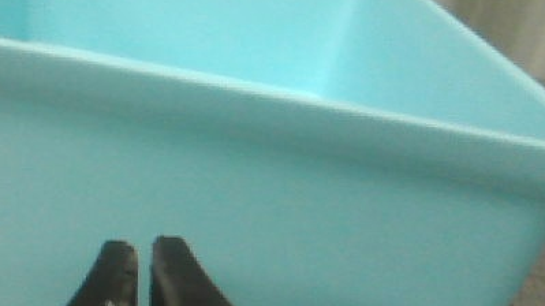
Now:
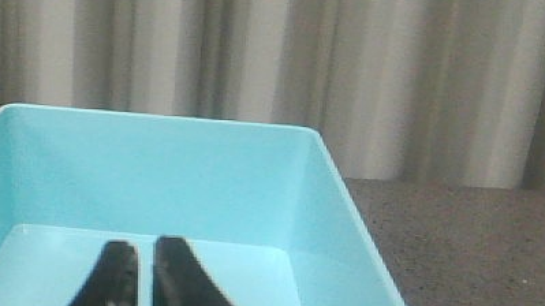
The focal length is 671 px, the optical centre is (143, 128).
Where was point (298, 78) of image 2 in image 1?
out of view
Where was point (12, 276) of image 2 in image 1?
hidden
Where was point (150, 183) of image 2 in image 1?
[182, 7]
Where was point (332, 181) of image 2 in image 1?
out of view
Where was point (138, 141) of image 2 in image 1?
out of view
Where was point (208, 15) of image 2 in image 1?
out of view
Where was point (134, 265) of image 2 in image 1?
on the gripper
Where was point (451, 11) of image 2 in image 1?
out of view
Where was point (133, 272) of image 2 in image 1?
on the gripper
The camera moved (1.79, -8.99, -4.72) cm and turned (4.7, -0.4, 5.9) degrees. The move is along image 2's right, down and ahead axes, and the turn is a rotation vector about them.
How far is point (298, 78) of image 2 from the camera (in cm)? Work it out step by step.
Match in image 1: out of view, so can't triangulate
Depth: about 68.3 cm
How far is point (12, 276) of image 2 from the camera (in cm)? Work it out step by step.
Match in image 1: hidden, so can't triangulate
Depth: about 46.3 cm
